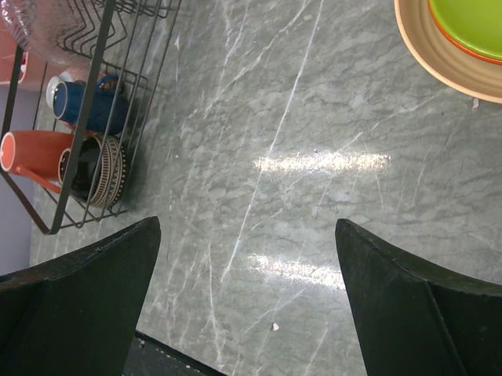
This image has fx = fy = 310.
Which direction in the camera image, right or left, would you advise sending the gripper so it ends up farther from the orange mug? Format: JSON
=> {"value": "right"}
The orange mug should sit in the middle of the final image. Adding canvas is not allowed, only trimming: which side, right or left? Format: JSON
=> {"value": "right"}
Which side should I shove the tan-yellow plate seen at (474, 77) from, left or right, so it slides out of the frame across the closer side edge? Format: JSON
=> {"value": "left"}
